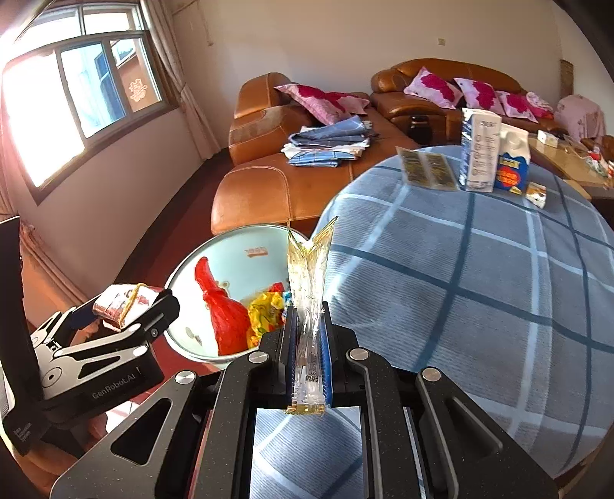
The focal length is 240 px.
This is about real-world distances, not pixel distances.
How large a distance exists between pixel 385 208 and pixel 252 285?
26.3 centimetres

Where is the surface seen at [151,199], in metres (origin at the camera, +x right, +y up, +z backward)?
(-1.263, 0.442, -1.646)

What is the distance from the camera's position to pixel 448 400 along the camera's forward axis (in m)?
0.049

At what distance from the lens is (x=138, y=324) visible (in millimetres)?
109

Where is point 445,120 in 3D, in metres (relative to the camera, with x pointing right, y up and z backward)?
(1.107, 1.027, -1.394)

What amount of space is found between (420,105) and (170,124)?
225.1cm

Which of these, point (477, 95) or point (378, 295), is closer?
point (378, 295)

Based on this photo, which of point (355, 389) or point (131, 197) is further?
point (131, 197)

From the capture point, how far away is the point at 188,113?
6.579 ft

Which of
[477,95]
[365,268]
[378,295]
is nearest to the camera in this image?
[378,295]

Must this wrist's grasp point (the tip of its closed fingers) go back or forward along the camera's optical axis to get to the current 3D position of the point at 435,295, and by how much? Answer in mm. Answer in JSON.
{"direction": "forward", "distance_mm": 70}

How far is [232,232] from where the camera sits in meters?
0.360

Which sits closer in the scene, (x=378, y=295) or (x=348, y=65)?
(x=378, y=295)

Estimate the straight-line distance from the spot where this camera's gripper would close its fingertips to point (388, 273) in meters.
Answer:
0.128

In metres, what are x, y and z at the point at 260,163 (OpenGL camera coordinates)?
(-0.211, 0.435, -1.095)

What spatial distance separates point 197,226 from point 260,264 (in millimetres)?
1413

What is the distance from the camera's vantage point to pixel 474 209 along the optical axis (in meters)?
0.272

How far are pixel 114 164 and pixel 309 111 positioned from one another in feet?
4.693

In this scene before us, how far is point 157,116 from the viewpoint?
1621 millimetres

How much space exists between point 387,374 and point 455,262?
21.4cm

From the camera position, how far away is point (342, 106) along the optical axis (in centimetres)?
148.7

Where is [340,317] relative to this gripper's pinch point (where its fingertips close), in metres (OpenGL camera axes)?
(0.031, -0.020, -0.068)

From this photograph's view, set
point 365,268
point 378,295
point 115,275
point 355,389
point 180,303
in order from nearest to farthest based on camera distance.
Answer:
1. point 355,389
2. point 378,295
3. point 365,268
4. point 180,303
5. point 115,275

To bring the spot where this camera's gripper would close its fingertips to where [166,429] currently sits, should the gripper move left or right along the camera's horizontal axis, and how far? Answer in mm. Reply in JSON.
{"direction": "left", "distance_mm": 36}

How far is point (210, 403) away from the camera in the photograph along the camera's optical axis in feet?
0.197

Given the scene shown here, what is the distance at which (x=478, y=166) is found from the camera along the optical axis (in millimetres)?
272

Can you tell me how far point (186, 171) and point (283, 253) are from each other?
226.8 centimetres
